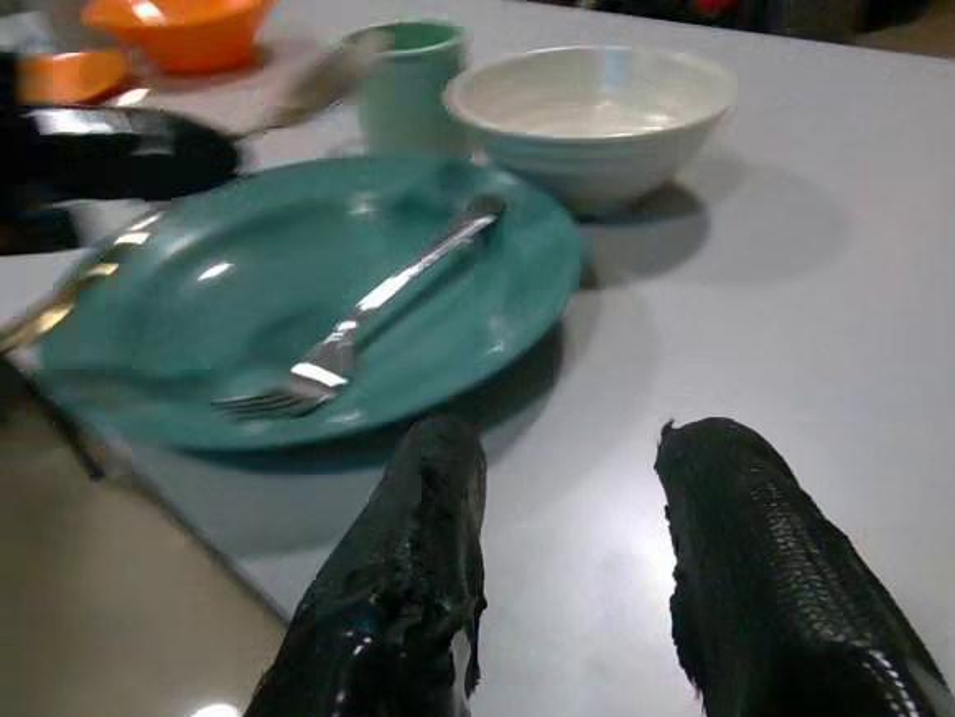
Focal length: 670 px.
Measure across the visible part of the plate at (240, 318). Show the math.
True size ≈ 22.4 cm
Edge pixels: (42, 366), (578, 237)
Size in the image = √((578 − 42)² + (366 − 237)²) = 551 px
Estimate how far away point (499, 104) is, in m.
0.406
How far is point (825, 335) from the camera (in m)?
0.287
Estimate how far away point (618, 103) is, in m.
0.414
